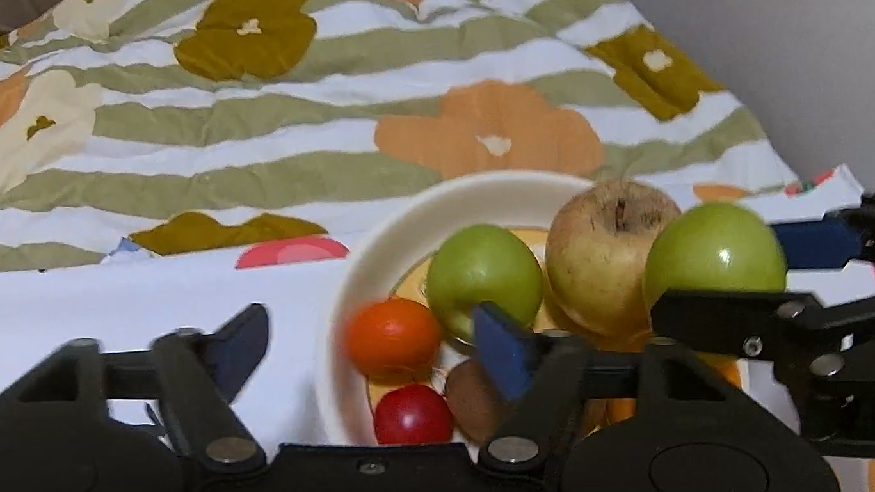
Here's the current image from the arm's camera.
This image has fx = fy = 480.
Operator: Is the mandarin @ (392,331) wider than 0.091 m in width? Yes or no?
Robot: No
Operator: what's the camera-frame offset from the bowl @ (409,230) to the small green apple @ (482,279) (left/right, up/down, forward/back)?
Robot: 0.026 m to the right, then 0.017 m down, then 0.050 m back
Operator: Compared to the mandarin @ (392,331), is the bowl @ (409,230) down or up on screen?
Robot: Up
